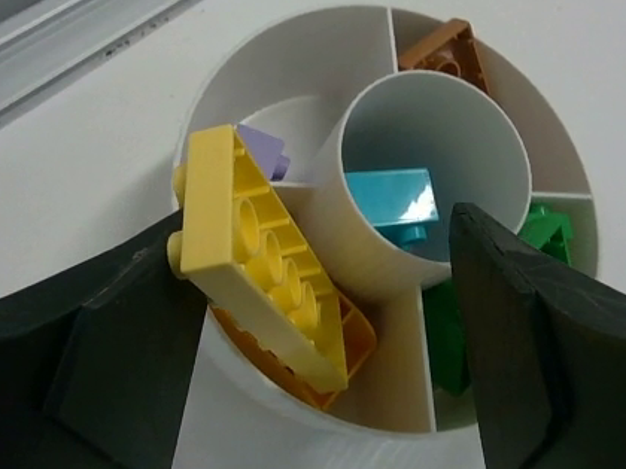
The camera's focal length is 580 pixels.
Measured against the claw, the yellow lego near (239, 246) lies left.
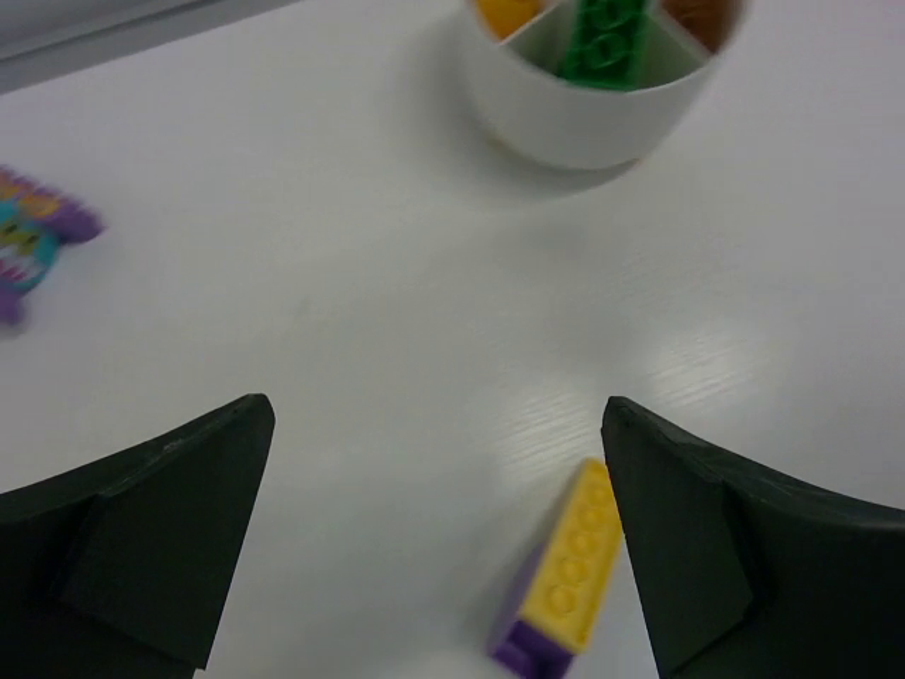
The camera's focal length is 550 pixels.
Measured against the claw, the long yellow lego near (560, 607) lies right.
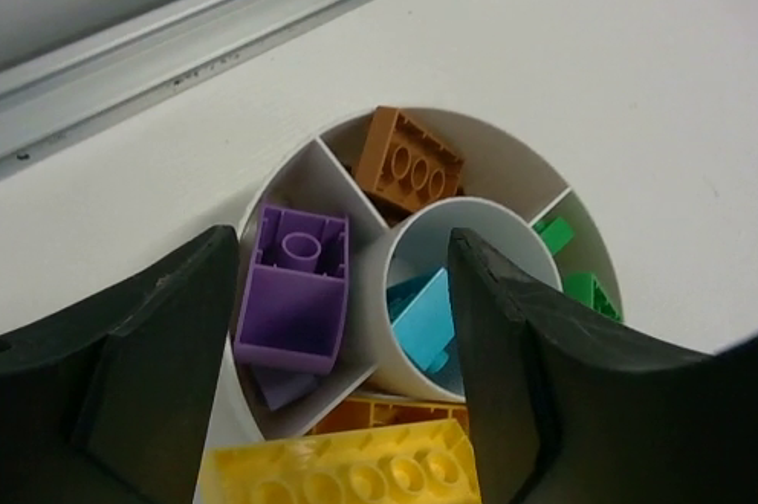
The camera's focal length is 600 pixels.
Measured against the claw, the purple lego near (292, 310) lies left.
